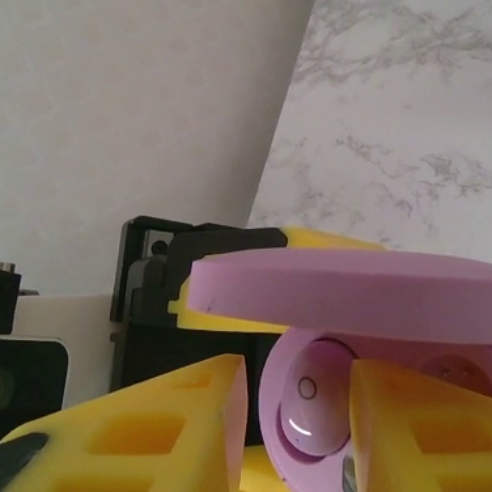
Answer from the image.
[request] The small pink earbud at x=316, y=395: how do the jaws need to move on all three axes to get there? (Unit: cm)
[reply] Right: 0.3 centimetres / down: 0.6 centimetres / forward: 0.2 centimetres
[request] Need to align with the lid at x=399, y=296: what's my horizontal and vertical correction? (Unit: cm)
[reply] Right: 1.2 centimetres / up: 3.3 centimetres
